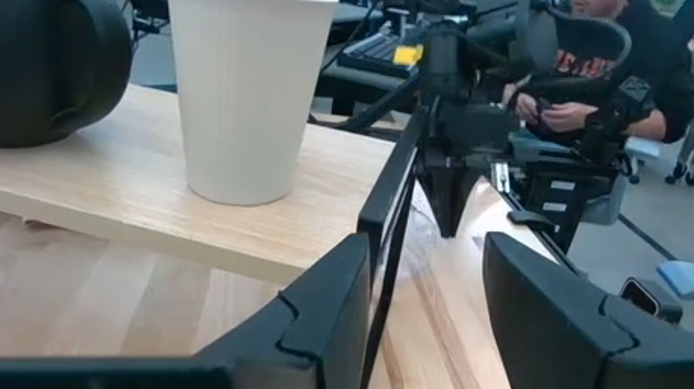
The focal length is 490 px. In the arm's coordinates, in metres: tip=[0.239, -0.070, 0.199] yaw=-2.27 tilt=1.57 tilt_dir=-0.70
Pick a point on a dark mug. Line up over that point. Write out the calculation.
Dark mug: at (14, 38)
Going straight down, the gripper lands: below the picture
Error right in the picture: about -0.185 m
Error up in the picture: about 0.133 m
Picture right, in the arm's axes = (cos(yaw), sin(yaw)) = (cos(-2.27), sin(-2.27)) = (-0.644, -0.765)
Picture up, in the arm's axes = (-sin(yaw), cos(yaw)) = (0.765, -0.644)
Move = error right * picture right + error up * picture up = -0.185 * (-0.644, -0.765) + 0.133 * (0.765, -0.644) = (0.221, 0.056) m
New position = tip + move = (0.239, -0.070) + (0.221, 0.056) = (0.460, -0.014) m
Length of the move = sqrt(0.221^2 + 0.056^2) = 0.228 m
Lined up already (within 0.02 m)? 0.228 >= 0.02, so no
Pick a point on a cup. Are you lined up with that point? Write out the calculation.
Cup: at (250, 24)
Going straight down, the gripper lands: below the picture
Error right in the picture: about -0.074 m
Error up in the picture: about 0.119 m
Picture right, in the arm's axes = (cos(yaw), sin(yaw)) = (cos(-2.27), sin(-2.27)) = (-0.644, -0.765)
Picture up, in the arm's axes = (-sin(yaw), cos(yaw)) = (0.765, -0.644)
Move = error right * picture right + error up * picture up = -0.074 * (-0.644, -0.765) + 0.119 * (0.765, -0.644) = (0.139, -0.020) m
New position = tip + move = (0.239, -0.070) + (0.139, -0.020) = (0.378, -0.090) m
Length of the move = sqrt(0.139^2 + (-0.020)^2) = 0.140 m
Lined up (within 0.02 m)? 0.140 >= 0.02, so no
